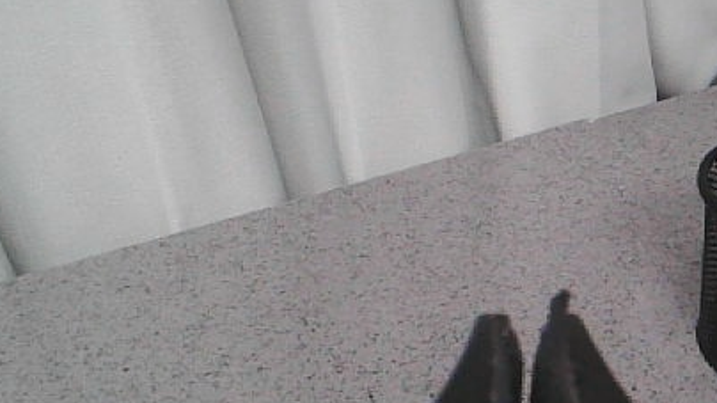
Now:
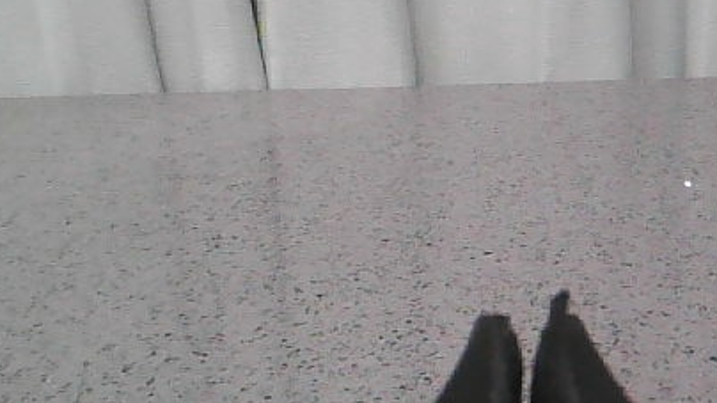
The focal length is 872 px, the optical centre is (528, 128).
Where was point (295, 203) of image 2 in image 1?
out of view
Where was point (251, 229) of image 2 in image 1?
out of view
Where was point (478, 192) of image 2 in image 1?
out of view
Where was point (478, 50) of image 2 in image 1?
[84, 210]
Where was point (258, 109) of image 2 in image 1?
out of view
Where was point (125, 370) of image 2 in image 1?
out of view
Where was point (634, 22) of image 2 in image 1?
[274, 140]
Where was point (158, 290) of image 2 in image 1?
out of view
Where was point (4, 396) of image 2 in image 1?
out of view
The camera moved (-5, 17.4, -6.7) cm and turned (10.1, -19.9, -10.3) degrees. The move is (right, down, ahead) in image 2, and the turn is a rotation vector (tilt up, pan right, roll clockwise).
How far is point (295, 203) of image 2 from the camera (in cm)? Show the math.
Match in image 1: out of view, so can't triangulate
Estimated depth ~ 43.9 cm
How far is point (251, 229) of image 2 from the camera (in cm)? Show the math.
Match in image 1: out of view, so can't triangulate
Estimated depth ~ 41.1 cm
